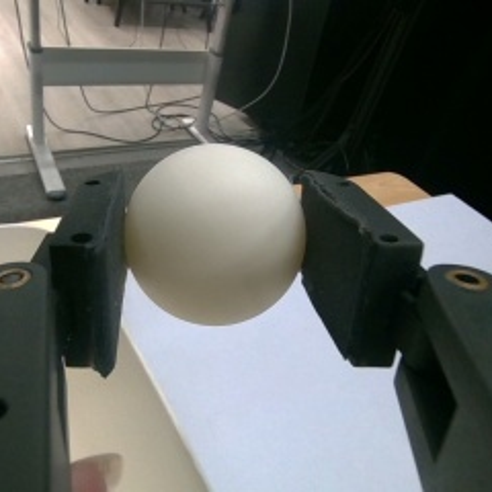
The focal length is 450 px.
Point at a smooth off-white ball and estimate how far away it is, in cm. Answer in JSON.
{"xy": [212, 220], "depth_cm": 10.2}
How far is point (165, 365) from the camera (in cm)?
35.1
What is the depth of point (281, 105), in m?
1.987
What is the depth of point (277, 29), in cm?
185.5
